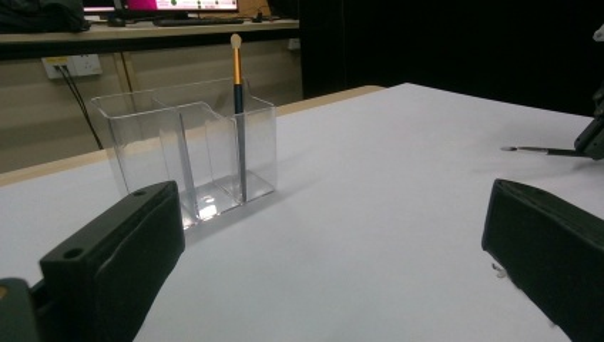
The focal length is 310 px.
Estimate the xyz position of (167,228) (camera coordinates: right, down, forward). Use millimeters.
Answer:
(-36, 15, 81)

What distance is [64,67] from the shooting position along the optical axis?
112.8 centimetres

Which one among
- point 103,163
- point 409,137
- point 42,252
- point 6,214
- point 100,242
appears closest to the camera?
point 100,242

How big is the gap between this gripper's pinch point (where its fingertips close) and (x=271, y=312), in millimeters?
110

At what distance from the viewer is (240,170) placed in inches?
10.43

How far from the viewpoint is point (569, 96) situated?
34.53 inches

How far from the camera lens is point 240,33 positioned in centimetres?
121.2

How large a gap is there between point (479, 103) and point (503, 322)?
49.6 centimetres

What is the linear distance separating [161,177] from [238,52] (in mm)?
142

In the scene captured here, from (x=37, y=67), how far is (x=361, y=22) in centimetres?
131.9

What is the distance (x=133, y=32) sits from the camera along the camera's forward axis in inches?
46.65

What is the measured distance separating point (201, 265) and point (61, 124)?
132.7 cm

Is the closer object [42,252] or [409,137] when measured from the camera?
[42,252]

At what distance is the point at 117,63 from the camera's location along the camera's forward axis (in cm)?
126.0

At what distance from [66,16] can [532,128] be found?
140.0 cm

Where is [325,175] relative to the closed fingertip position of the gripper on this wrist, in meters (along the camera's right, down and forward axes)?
(0.015, -0.002, 0.221)

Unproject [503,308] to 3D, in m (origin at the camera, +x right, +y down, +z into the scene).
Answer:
(0.124, 0.085, 0.190)

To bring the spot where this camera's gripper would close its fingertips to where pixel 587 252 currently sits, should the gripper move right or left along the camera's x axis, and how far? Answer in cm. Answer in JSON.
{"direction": "right", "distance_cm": 4.6}

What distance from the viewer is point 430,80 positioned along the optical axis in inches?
48.89

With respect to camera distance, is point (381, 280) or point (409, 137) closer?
point (381, 280)

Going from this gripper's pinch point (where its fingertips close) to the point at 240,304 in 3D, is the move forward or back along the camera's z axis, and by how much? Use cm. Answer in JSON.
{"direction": "forward", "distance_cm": 7.7}

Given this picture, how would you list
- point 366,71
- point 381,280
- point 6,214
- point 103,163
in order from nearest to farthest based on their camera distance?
point 381,280 → point 6,214 → point 103,163 → point 366,71

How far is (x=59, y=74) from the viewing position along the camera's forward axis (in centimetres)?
112.3

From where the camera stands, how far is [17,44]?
2.662 feet

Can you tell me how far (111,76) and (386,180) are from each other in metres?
1.343

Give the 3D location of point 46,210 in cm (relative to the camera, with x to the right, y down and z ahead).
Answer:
(-23.4, 3.6, 27.9)

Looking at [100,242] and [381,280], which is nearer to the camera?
[100,242]
